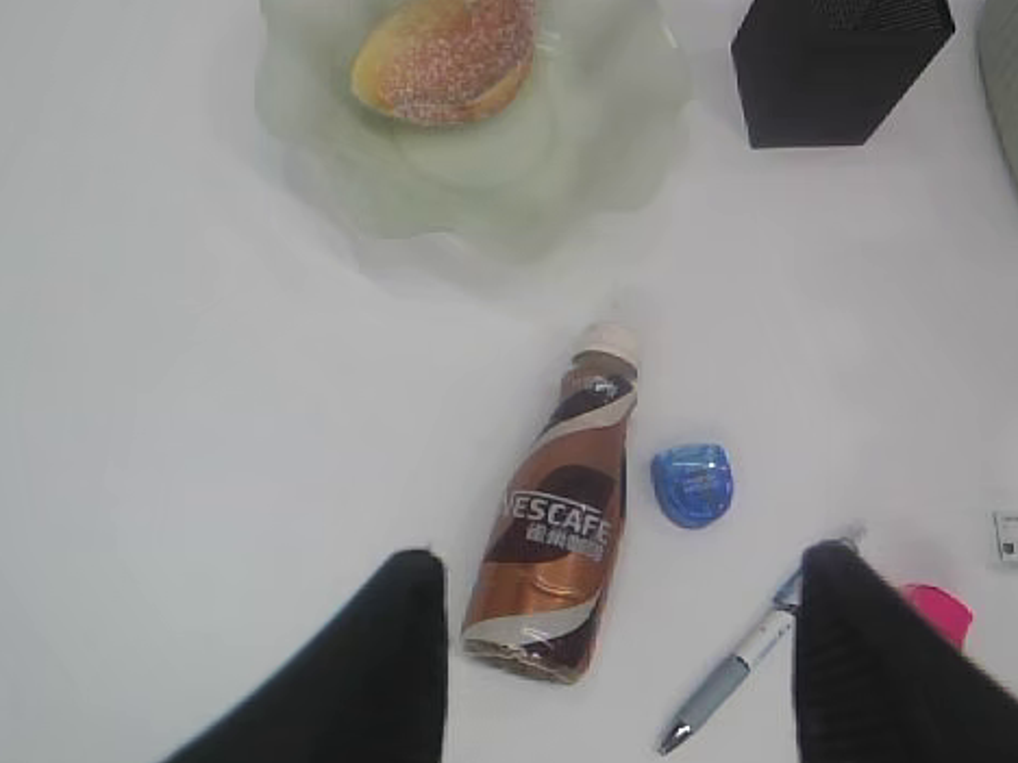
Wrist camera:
width of the translucent blue pencil sharpener at pixel 692,477? Roughly is fine.
4 centimeters.
Give me the range from the camera to the translucent blue pencil sharpener at pixel 692,477. Roughly is fine.
51 centimeters.
